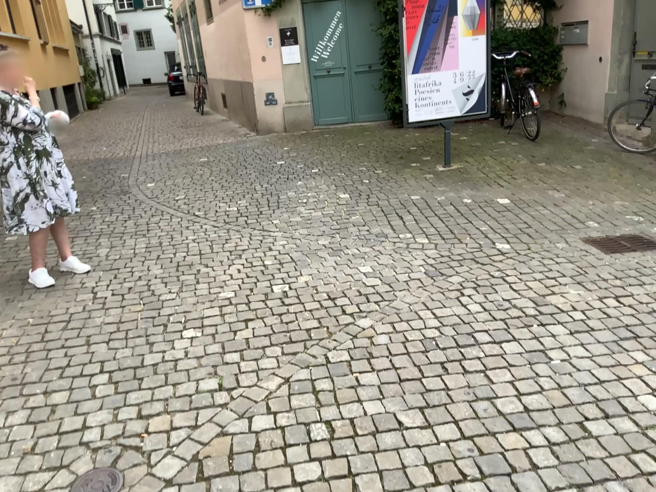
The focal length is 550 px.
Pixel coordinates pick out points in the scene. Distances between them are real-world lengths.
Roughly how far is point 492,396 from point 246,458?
1.10 meters

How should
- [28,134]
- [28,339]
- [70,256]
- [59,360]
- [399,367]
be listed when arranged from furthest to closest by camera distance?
[70,256] → [28,134] → [28,339] → [59,360] → [399,367]

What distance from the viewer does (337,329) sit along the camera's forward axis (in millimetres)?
3092

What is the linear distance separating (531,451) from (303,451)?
2.87 feet

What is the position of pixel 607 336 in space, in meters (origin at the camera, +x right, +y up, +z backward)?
(1.46, -0.47, -2.88)

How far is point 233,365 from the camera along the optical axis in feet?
9.10

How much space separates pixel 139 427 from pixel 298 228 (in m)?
2.78

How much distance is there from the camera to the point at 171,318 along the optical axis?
10.8ft

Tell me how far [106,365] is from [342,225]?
2565 millimetres

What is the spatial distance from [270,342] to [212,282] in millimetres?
970

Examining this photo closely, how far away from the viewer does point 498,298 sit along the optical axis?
336 cm

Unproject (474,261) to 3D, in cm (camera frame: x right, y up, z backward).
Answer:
(105, -11, -394)

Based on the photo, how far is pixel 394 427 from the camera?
7.43ft

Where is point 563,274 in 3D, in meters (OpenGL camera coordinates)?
(1.56, -0.19, -3.67)

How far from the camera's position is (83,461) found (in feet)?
7.05

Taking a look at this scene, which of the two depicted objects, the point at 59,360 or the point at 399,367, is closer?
the point at 399,367

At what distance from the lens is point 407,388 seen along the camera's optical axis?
2.52 m

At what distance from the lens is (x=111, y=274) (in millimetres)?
4004

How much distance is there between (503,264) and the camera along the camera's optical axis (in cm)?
388

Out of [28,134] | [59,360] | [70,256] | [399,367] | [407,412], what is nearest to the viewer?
[407,412]

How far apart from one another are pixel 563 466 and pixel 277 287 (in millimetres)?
2092

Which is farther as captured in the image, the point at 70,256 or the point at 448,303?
the point at 70,256
